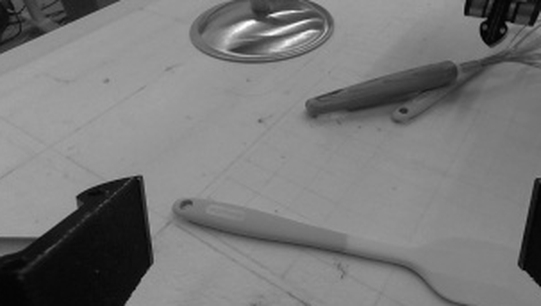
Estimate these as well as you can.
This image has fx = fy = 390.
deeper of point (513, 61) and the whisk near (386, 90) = Point (513, 61).
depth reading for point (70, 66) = 0.378 meters.
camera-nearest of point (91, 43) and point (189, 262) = Point (189, 262).
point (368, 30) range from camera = 0.393 meters.
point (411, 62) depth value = 0.344 meters.
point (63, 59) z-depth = 0.389 meters.
